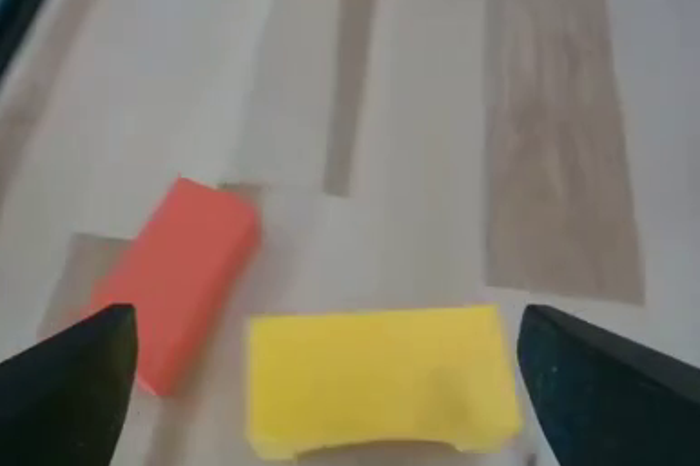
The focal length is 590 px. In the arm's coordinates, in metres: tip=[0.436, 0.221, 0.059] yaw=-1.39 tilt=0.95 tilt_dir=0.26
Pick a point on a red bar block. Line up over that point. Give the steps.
Red bar block: pixel (182, 263)
Where the gripper would land: (335, 386)
Error right in the picture ≈ -0.041 m
Error up in the picture ≈ 0.041 m
Picture right, in the arm's axes = (cos(yaw), sin(yaw)) = (cos(-1.39), sin(-1.39)) = (0.180, -0.984)
Picture up, in the arm's axes = (-sin(yaw), cos(yaw)) = (0.984, 0.180)
Move = error right * picture right + error up * picture up = -0.041 * (0.180, -0.984) + 0.041 * (0.984, 0.180) = (0.033, 0.048) m
Target = tip + move = (0.436, 0.221) + (0.033, 0.048) = (0.469, 0.269) m
Length of the move = sqrt(0.033^2 + 0.048^2) = 0.058 m
Lined up before the move (within 0.02 m)? 0.058 >= 0.02, so no
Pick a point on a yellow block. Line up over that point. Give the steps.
Yellow block: pixel (370, 376)
Where the gripper would land: (335, 386)
Error right in the picture ≈ 0.009 m
Error up in the picture ≈ 0.002 m
Picture right, in the arm's axes = (cos(yaw), sin(yaw)) = (cos(-1.39), sin(-1.39)) = (0.180, -0.984)
Picture up, in the arm's axes = (-sin(yaw), cos(yaw)) = (0.984, 0.180)
Move = error right * picture right + error up * picture up = 0.009 * (0.180, -0.984) + 0.002 * (0.984, 0.180) = (0.004, -0.008) m
Target = tip + move = (0.436, 0.221) + (0.004, -0.008) = (0.440, 0.213) m
Length of the move = sqrt(0.004^2 + (-0.008)^2) = 0.009 m
Lined up before the move (within 0.02 m)? 0.009 < 0.02, so yes
